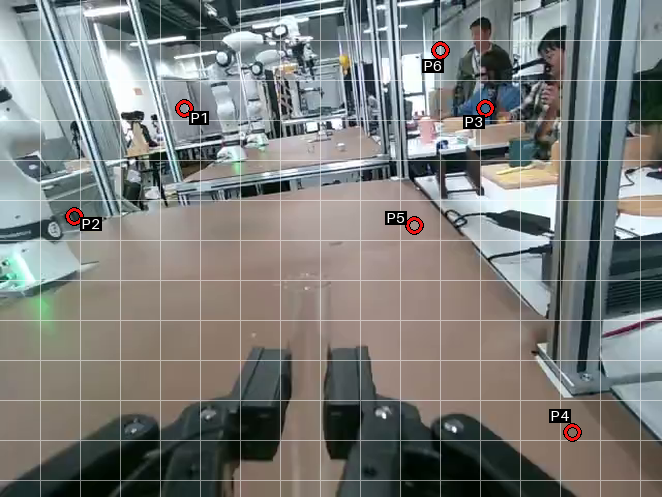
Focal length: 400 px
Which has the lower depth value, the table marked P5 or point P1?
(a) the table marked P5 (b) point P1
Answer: (a) the table marked P5
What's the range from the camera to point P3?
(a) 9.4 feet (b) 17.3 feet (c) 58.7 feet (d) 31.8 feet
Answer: (a) 9.4 feet
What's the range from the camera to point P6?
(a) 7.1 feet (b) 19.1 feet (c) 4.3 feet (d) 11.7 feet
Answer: (b) 19.1 feet
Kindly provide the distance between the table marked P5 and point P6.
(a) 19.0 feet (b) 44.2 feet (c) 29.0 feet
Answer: (a) 19.0 feet
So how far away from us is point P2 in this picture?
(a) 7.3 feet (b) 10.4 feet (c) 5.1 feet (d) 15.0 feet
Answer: (d) 15.0 feet
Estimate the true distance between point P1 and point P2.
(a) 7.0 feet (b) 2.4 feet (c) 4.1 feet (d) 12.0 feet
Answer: (a) 7.0 feet
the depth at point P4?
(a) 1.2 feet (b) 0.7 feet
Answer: (a) 1.2 feet
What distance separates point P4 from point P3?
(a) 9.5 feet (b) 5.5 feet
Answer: (a) 9.5 feet
